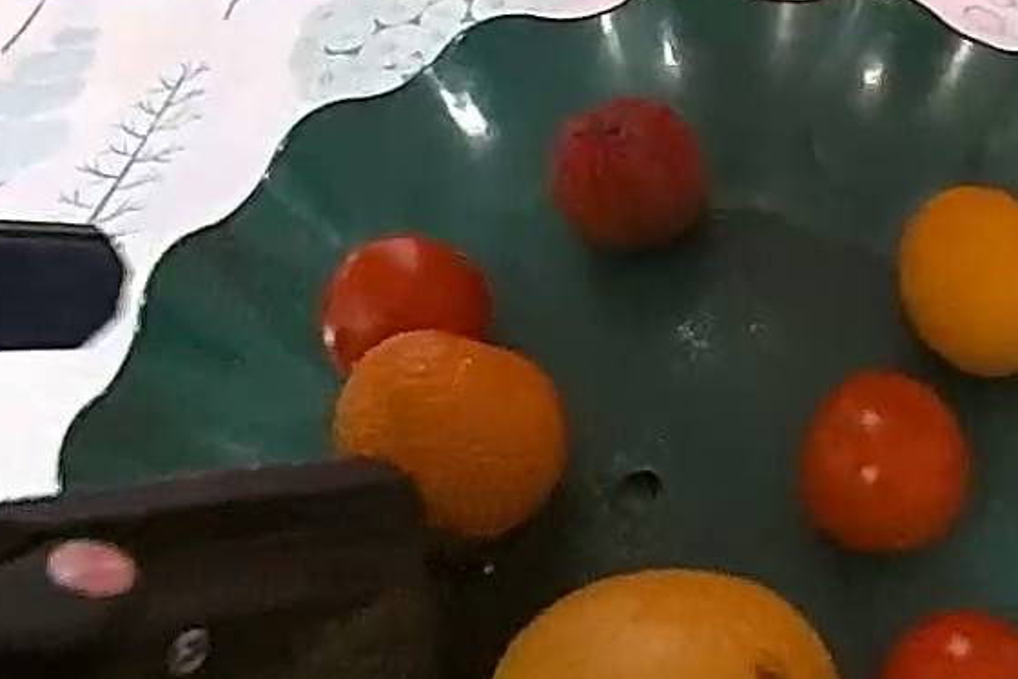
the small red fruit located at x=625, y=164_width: 32 millimetres
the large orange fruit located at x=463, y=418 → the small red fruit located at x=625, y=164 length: 71 millimetres
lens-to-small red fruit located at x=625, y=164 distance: 216 millimetres
